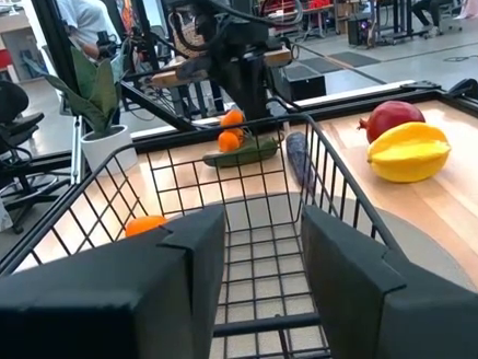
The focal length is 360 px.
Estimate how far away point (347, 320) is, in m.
0.069
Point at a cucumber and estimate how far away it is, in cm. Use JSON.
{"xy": [247, 155], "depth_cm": 59.3}
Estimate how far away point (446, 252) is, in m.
0.320
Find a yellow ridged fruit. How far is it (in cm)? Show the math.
Pixel: (410, 150)
Opposite edges: (409, 123), (409, 182)
Apparent size = 182 − 123 = 59 px
True size ≈ 7.5 cm
Depth = focal length × true size ÷ apparent size = 360 × 7.5 ÷ 59 = 45.8 cm
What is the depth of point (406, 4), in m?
3.852
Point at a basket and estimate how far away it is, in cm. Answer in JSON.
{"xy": [267, 322], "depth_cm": 15.9}
